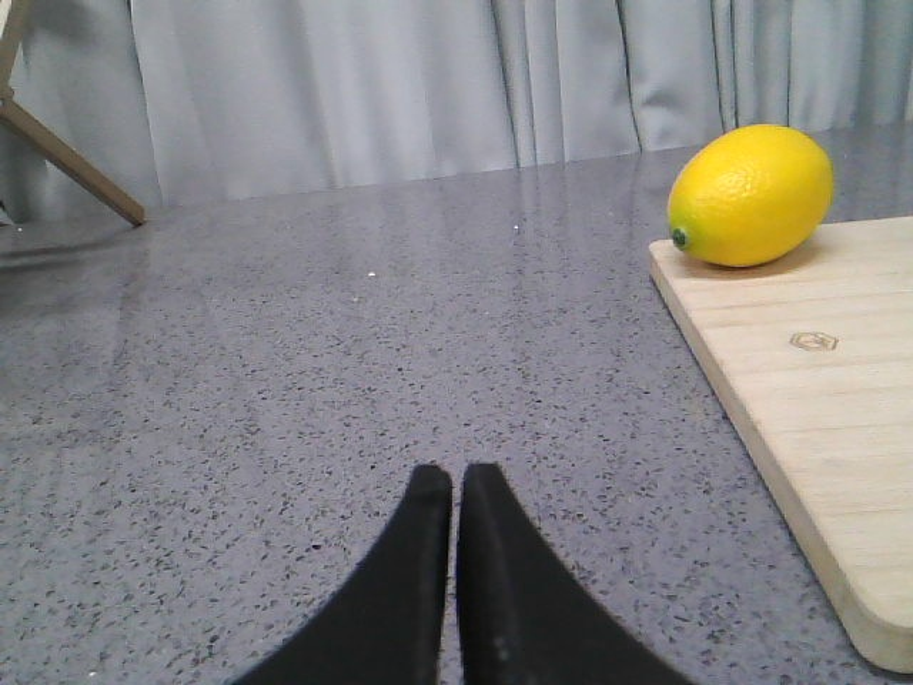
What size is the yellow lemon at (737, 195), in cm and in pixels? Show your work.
Real span ≈ 7.5 cm
Edges: (669, 195), (832, 195)
Span in pixels = 832 − 669 = 163 px
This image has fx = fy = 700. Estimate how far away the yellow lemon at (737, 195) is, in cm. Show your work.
Depth = focal length × real span / span in pixels = 700 × 7.5 / 163 = 32.2 cm
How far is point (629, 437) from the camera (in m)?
0.272
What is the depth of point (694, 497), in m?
0.237
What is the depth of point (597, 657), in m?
0.066
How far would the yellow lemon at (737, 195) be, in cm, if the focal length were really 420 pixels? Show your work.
Depth = focal length × real span / span in pixels = 420 × 7.5 / 163 = 19.3 cm
